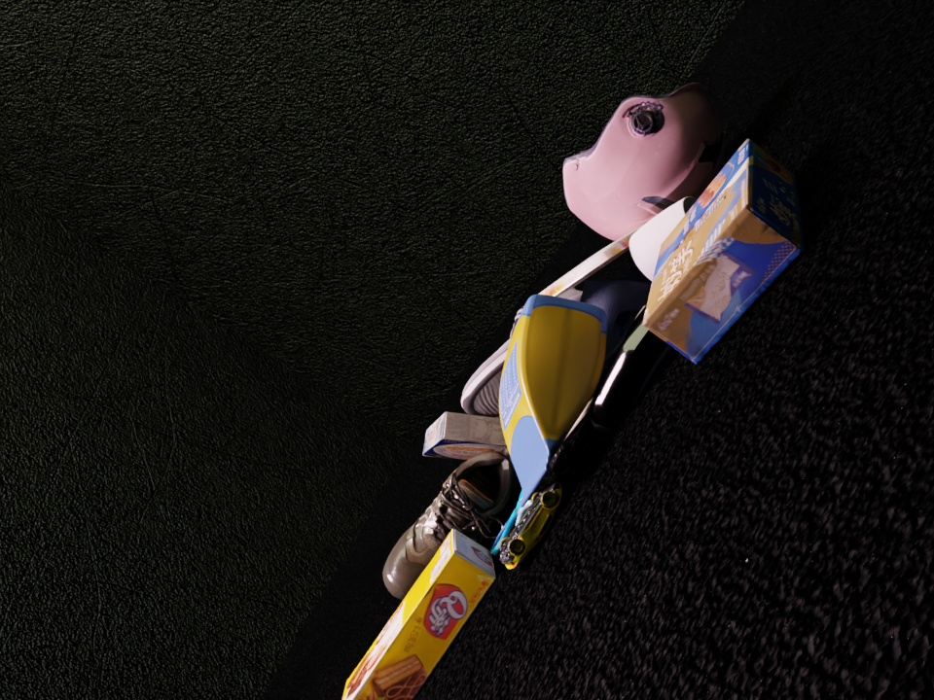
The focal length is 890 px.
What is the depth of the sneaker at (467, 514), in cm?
115.5
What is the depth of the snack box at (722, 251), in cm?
88.1
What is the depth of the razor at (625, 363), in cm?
95.5
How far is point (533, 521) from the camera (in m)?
0.944
